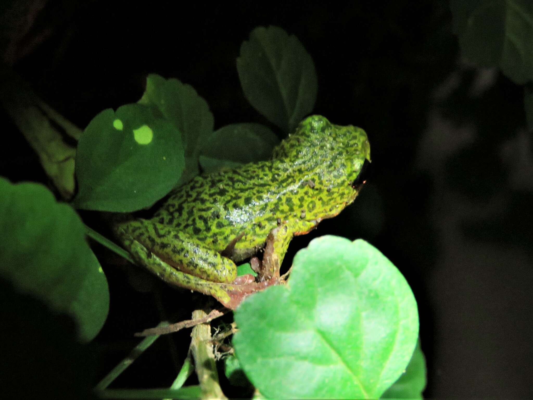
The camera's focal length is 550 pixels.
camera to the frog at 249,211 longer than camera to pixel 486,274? no
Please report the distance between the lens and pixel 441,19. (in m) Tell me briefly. It's 0.114 m away.
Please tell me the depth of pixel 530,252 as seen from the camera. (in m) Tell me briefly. It's about 0.121 m away.
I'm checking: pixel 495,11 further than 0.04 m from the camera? yes
